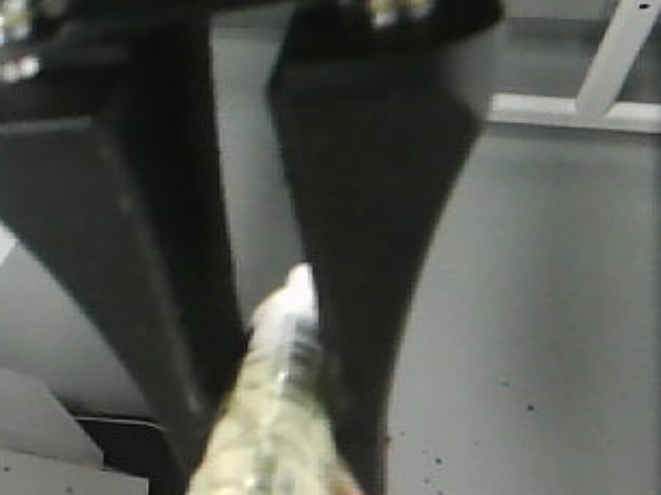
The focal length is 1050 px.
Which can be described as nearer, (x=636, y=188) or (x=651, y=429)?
(x=651, y=429)

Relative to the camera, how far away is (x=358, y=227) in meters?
0.11

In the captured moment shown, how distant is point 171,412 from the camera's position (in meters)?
0.13

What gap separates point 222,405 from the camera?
0.13m

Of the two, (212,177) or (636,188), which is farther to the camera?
(636,188)

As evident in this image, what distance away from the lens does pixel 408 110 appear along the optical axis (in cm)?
10.0

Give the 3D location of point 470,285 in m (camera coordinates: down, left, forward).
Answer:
(0.042, -0.154, 1.170)

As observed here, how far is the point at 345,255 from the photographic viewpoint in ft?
0.37

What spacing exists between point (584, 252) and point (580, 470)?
9.53 inches

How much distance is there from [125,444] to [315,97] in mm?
936

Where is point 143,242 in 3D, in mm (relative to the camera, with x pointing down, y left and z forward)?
(-1, 20, 112)

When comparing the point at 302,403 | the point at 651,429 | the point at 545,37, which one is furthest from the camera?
the point at 545,37

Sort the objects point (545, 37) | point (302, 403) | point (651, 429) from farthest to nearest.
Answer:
1. point (545, 37)
2. point (651, 429)
3. point (302, 403)

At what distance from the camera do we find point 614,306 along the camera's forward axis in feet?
3.78

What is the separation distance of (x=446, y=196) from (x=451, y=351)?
41.12 inches

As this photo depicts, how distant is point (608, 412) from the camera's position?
1109 mm

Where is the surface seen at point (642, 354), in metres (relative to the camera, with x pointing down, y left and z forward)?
(0.114, -0.332, 1.131)

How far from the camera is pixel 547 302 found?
45.59 inches

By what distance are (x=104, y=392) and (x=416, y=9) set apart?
1.06 meters

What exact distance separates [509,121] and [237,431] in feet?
3.77

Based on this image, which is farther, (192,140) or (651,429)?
(651,429)

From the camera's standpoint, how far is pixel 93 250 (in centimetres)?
11.2

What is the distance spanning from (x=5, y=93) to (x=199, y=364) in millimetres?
41
